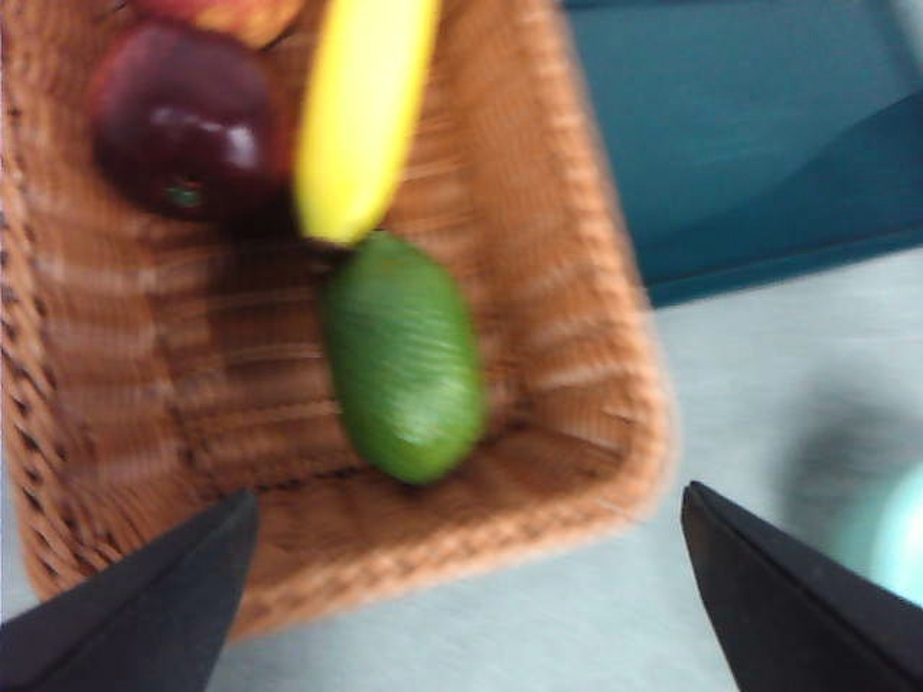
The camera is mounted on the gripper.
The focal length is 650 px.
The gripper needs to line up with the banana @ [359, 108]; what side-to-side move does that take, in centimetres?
4.1cm to the left.
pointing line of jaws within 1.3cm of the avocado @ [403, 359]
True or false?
False.
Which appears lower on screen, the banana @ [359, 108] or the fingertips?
The fingertips.
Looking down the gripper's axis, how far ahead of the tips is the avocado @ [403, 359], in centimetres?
9.0cm.
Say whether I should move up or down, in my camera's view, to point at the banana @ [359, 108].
Up.
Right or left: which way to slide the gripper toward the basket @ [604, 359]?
Right.
